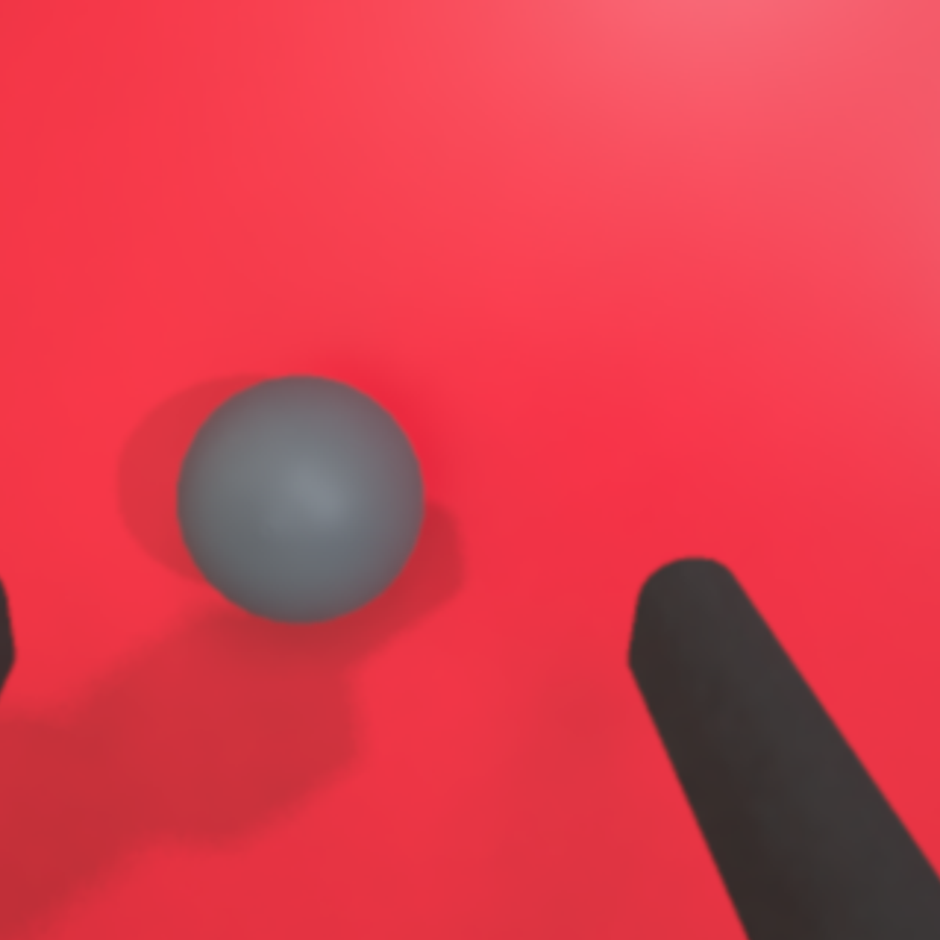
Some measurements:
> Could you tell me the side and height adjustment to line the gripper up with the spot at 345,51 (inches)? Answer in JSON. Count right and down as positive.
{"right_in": 0.1, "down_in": -2.4}
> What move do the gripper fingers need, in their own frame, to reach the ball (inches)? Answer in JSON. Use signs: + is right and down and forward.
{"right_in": -0.1, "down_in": -0.1, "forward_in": 0.9}
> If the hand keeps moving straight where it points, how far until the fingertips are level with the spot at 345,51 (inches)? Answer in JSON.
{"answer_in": 3.0}
